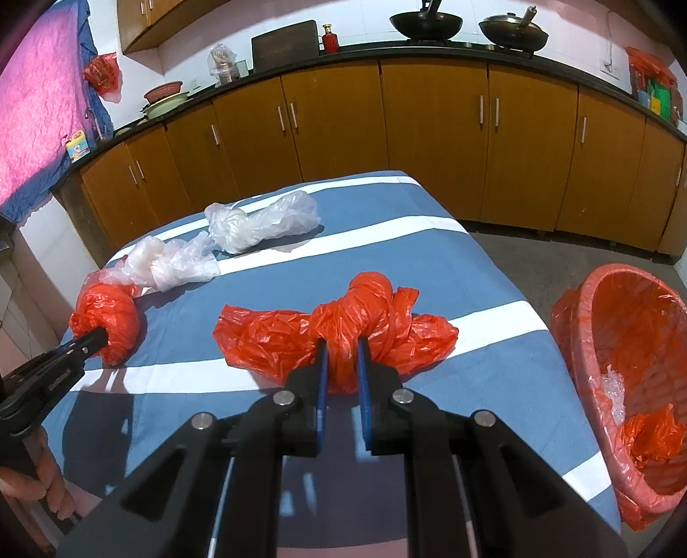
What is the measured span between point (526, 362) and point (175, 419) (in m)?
0.243

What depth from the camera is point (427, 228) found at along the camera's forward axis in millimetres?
256

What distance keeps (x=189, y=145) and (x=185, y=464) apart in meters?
1.499

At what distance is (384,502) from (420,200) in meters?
0.307

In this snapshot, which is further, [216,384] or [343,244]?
[343,244]

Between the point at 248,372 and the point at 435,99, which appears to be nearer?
the point at 248,372

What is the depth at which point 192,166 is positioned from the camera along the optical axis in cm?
119.1

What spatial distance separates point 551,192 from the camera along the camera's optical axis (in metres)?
0.798

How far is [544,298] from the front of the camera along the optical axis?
75.3cm

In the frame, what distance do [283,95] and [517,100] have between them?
2.867 ft

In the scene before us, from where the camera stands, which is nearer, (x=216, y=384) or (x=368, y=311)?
(x=368, y=311)

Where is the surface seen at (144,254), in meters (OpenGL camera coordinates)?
(-0.182, 0.023, -0.195)

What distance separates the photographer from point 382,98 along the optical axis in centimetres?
78.9

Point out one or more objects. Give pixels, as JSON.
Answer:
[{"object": "red basket", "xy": [579, 345]}]

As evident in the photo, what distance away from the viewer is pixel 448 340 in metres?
0.139

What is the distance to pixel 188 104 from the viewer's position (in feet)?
3.041

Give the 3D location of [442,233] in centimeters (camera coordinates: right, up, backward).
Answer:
(9.7, 4.5, -24.8)

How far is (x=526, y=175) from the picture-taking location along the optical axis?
31.46 inches
